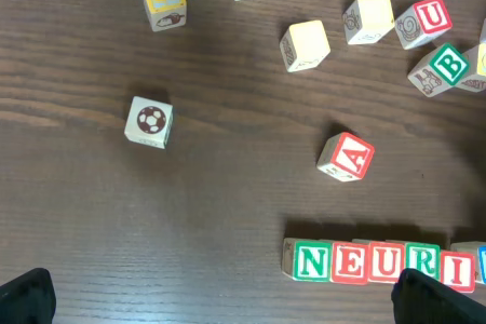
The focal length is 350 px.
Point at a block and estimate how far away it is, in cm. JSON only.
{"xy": [367, 15], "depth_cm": 29.8}
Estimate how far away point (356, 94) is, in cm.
32.0
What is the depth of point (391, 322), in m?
0.30
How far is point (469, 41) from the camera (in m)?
0.34
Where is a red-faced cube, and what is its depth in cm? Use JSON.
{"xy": [346, 156], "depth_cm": 27.8}
